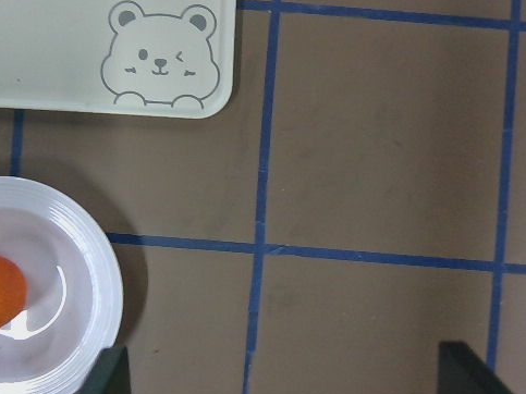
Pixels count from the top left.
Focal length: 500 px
(1) How much do the fingers need to go left or right to get in line with the tray seen at (101, 12)? In centimeters, please. Tell me briefly.
Solution: Looks like 15.2cm left.
(2) sideways move needed to align with the plate seen at (21, 368)? In centimeters, please. Tell me briefly.
Solution: For the plate seen at (21, 368): 22.9cm left.
(3) How far does the arm still need to advance before the fingertips are even with the plate seen at (21, 368)? In centimeters, please. Tell me briefly.
Solution: Something like 31.6cm.
(4) What's the along-axis gap between the gripper tips and the tray seen at (101, 12)? In centimeters, please. Tell me briefly.
Solution: 35.4cm ahead.
(5) In the tool frame, what's the up-or-down component of the offset to the tray seen at (101, 12) from the tool axis? In centimeters, please. Tell me briefly.
Solution: 18.4cm up.
(6) The plate seen at (21, 368): how far above or below the gripper axis, as the wrist camera sees it? In centimeters, please. Tell me briefly.
Solution: 16.2cm down in the wrist view.
